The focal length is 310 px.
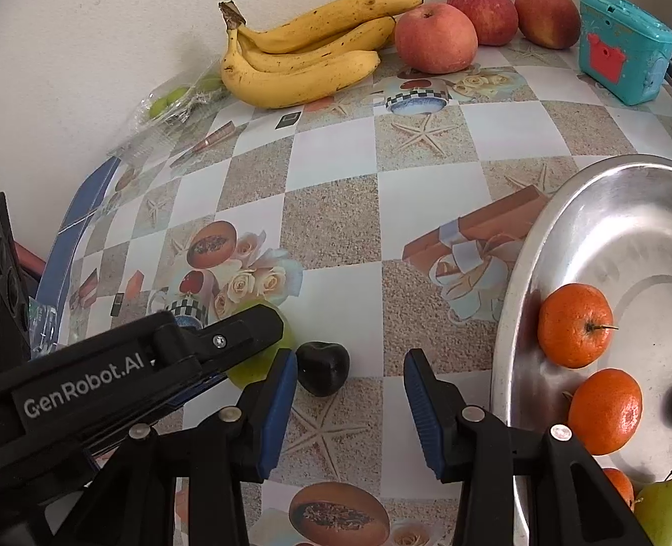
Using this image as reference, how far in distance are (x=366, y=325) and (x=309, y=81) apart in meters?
0.217

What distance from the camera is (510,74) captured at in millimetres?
192

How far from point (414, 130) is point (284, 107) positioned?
0.463 feet

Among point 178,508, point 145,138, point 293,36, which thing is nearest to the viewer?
point 178,508

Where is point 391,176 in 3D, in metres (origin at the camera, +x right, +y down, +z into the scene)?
(0.035, -0.061, 0.186)

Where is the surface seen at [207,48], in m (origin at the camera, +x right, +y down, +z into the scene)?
(-0.185, -0.316, 0.318)

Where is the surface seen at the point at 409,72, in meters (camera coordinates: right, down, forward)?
(0.066, -0.187, 0.234)

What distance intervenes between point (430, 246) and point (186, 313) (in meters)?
0.175

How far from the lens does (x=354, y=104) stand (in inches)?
9.08

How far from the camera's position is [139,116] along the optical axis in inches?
14.63

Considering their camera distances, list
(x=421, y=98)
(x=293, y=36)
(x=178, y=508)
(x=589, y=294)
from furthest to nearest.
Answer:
1. (x=293, y=36)
2. (x=421, y=98)
3. (x=178, y=508)
4. (x=589, y=294)

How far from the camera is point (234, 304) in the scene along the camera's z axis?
0.192 m

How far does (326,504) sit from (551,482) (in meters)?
0.119

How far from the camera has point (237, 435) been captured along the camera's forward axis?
68 mm

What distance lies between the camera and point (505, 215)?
15.0 cm

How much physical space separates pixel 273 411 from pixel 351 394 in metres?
0.073

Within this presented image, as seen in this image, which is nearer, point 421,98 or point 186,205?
point 421,98

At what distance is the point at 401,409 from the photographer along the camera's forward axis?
0.133 meters

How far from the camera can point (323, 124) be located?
0.231 metres

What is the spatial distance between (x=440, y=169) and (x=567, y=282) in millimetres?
102

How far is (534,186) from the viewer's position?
149mm

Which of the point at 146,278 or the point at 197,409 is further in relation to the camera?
the point at 146,278

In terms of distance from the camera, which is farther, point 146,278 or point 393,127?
point 146,278
